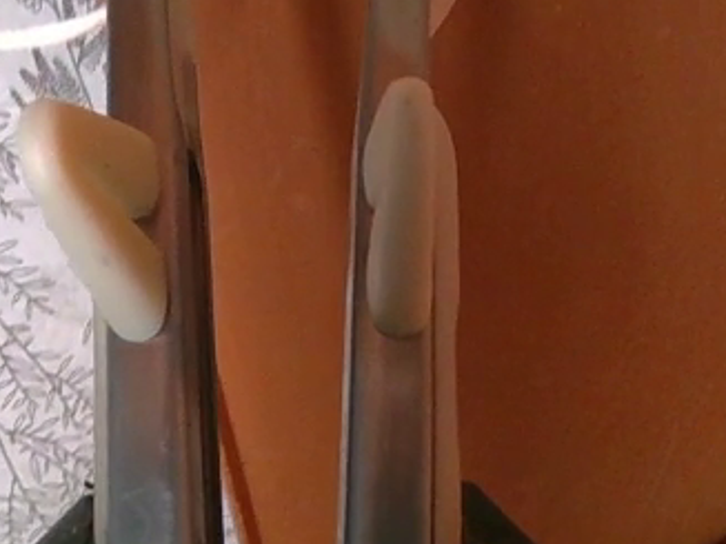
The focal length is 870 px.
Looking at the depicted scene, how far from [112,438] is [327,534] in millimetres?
228

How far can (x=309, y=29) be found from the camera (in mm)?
246

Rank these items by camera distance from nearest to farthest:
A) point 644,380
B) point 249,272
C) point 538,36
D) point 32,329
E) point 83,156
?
point 83,156
point 32,329
point 249,272
point 538,36
point 644,380

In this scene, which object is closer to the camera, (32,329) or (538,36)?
(32,329)

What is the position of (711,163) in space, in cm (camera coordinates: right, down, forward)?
(12.6, -4.0, 33.2)

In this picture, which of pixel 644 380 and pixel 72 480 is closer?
pixel 72 480

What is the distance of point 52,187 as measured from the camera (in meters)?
0.068

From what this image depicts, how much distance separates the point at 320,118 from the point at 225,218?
0.041 meters

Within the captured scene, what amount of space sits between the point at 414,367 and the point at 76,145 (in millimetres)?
35

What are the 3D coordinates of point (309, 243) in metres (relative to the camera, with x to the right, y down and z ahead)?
(-0.017, -0.009, 0.263)

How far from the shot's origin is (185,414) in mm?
78

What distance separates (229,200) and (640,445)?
7.79 inches

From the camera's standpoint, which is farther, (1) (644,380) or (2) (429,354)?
(1) (644,380)

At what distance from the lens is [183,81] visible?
89 mm

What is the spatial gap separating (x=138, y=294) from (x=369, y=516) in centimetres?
2.8

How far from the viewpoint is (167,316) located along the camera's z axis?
0.079 m

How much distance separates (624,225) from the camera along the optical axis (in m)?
0.319

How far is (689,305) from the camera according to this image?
0.344m

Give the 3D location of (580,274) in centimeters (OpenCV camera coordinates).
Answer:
(7.5, 0.0, 31.6)

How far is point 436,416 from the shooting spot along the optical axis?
7.9 cm

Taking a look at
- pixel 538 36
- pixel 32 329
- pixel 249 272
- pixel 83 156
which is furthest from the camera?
pixel 538 36

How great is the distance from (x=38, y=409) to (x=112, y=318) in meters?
0.181

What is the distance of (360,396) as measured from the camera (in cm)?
7.9
